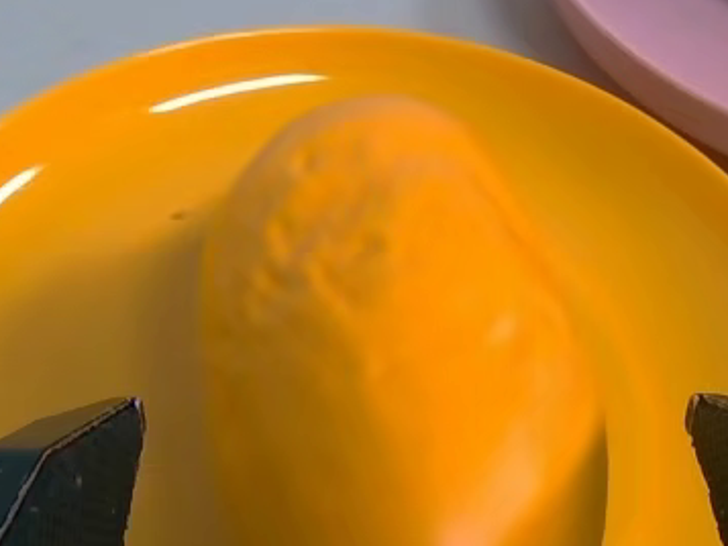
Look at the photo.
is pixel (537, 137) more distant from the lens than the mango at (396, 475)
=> Yep
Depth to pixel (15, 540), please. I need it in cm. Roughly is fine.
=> Roughly 6 centimeters
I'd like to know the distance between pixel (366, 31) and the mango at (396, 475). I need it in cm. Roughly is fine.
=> Roughly 15 centimeters
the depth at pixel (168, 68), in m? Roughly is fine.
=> Roughly 0.20 meters
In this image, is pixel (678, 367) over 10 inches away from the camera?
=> Nope
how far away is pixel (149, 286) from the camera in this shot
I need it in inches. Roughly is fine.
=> Roughly 7 inches
